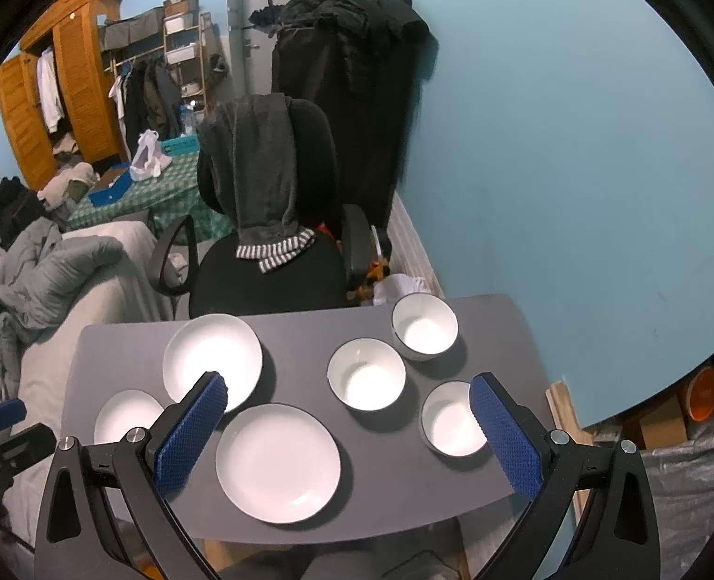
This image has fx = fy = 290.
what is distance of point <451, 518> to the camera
~12 in
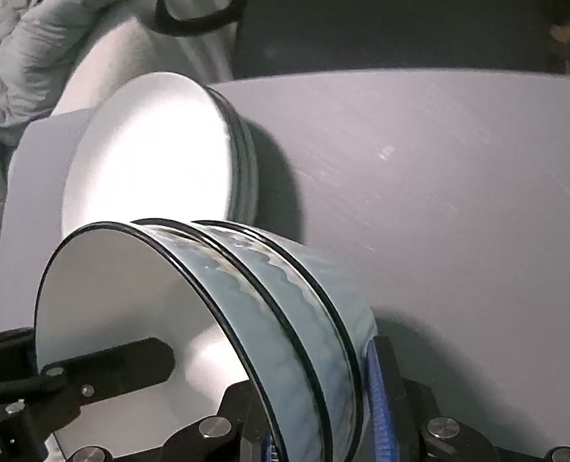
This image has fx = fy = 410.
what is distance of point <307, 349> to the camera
~4 in
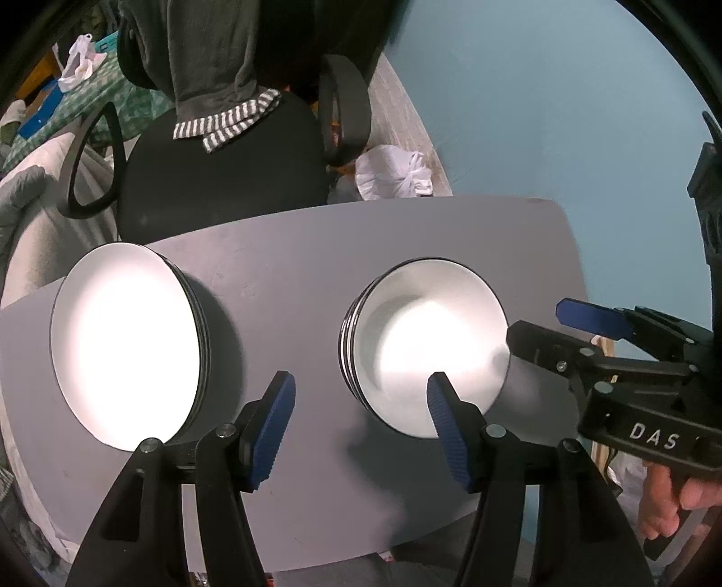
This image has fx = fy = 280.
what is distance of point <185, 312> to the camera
~7 in
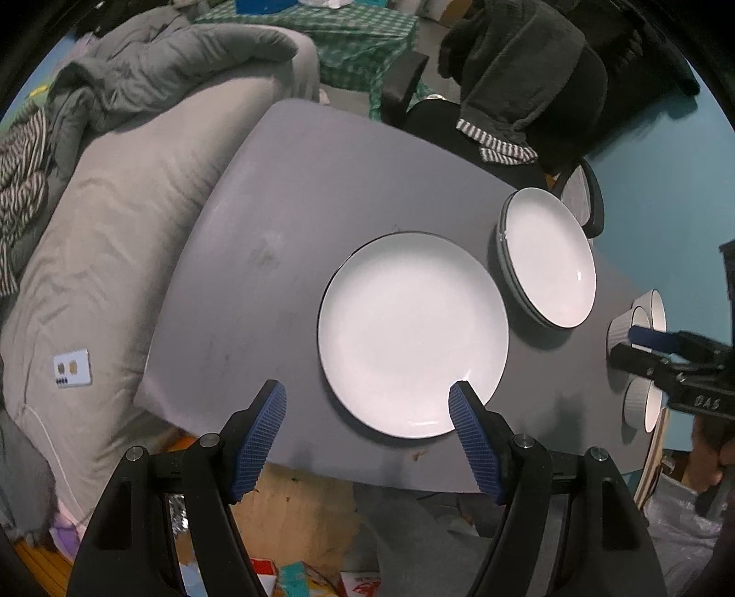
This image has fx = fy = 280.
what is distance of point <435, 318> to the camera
~10 in
